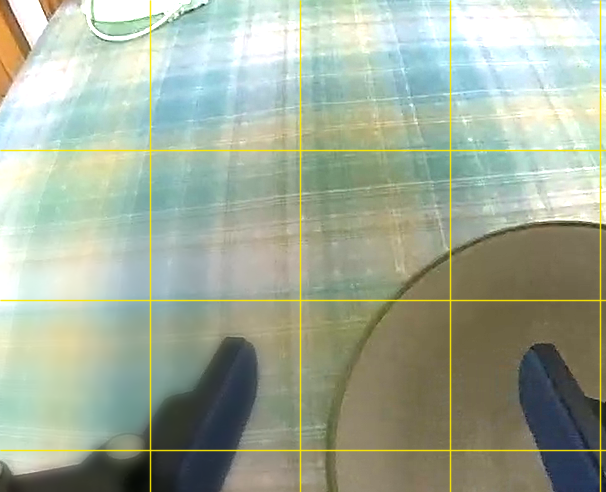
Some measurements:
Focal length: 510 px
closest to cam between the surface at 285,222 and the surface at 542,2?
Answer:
the surface at 285,222
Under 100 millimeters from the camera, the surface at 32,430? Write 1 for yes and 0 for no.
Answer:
0
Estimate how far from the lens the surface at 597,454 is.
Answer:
67 millimeters
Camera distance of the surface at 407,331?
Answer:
138 millimeters
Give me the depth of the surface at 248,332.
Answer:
245 millimeters
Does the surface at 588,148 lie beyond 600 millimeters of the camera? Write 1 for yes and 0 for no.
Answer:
0
